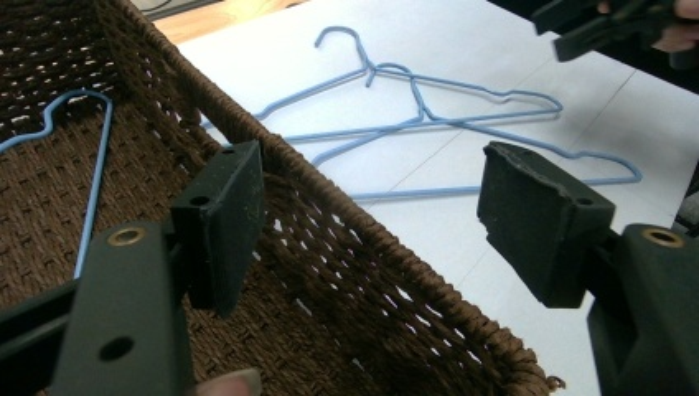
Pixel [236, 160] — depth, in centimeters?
9.6 centimeters

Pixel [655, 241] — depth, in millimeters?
70 millimeters

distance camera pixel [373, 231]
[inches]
5.7 inches

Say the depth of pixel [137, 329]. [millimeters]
52 millimeters

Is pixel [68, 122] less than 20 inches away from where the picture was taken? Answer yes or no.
yes

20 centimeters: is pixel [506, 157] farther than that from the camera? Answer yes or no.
no

